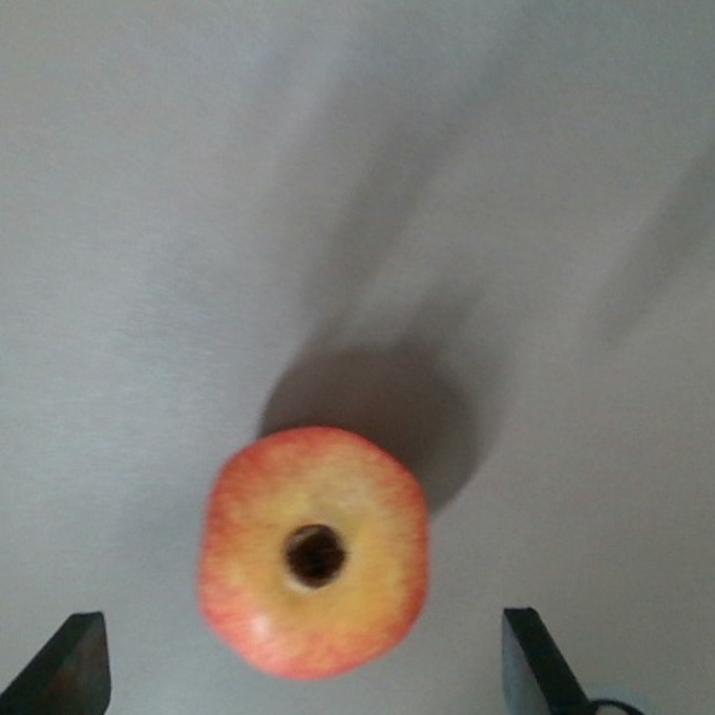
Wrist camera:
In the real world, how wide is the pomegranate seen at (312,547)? Just about 65 mm.
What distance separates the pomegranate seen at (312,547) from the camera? About 191 mm.
